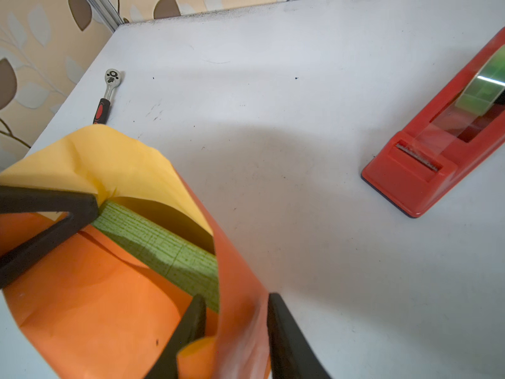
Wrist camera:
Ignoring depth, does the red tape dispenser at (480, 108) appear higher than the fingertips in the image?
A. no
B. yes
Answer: B.
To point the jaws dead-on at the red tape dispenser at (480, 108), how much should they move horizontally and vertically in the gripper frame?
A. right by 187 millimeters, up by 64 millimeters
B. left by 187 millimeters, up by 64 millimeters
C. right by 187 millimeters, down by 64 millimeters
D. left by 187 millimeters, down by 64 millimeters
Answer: A.
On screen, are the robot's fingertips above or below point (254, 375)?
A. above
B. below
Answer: A.
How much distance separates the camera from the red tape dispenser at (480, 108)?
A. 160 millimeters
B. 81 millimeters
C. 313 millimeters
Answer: A.
